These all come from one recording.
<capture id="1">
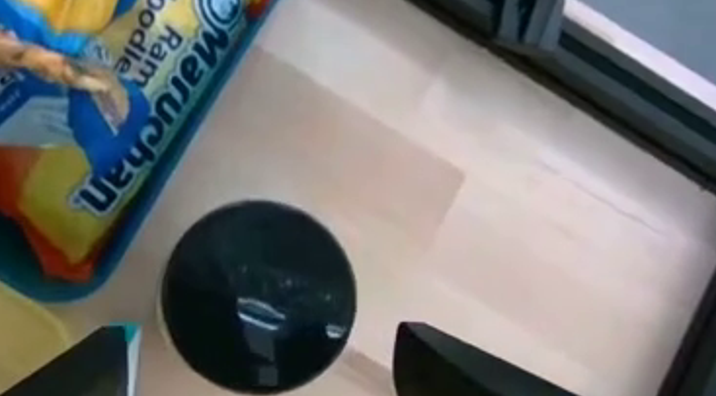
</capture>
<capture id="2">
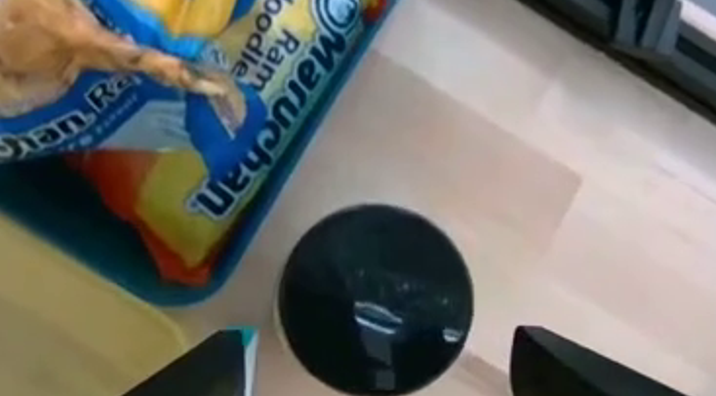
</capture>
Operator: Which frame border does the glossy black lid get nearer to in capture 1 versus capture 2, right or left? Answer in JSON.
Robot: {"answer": "left"}
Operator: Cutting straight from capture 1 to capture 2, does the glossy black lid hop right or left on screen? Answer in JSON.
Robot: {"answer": "right"}
